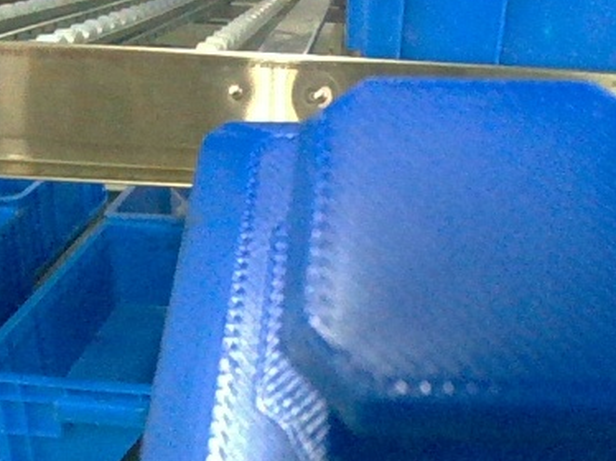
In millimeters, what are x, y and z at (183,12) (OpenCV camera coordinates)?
(-183, -323, 981)

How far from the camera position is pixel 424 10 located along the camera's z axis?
1.398 ft

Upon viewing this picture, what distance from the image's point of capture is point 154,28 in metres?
0.864

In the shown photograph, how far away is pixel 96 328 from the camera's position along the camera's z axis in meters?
1.074

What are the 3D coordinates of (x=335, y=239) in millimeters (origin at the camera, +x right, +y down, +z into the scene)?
(3, 1, 62)

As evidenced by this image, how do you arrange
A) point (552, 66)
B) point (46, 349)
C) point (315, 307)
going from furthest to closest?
point (46, 349), point (552, 66), point (315, 307)

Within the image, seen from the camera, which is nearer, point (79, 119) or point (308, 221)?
point (308, 221)

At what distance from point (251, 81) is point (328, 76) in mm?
52

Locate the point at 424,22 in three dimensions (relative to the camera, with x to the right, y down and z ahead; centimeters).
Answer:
(7.7, -13.8, 42.9)

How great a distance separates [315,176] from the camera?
0.066 m

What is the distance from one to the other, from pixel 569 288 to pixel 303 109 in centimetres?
40.0

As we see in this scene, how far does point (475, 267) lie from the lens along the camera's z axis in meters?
0.060

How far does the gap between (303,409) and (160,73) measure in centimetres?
41.4

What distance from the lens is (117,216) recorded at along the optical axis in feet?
3.664

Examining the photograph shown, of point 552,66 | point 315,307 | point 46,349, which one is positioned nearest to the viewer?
point 315,307

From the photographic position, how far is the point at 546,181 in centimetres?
6.6

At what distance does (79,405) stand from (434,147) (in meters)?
0.746

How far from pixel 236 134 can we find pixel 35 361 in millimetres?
885

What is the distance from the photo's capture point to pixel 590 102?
7.3 centimetres

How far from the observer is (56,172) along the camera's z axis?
19.14 inches

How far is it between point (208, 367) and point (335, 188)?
22mm

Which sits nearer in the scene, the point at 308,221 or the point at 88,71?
the point at 308,221

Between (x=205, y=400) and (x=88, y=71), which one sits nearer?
(x=205, y=400)
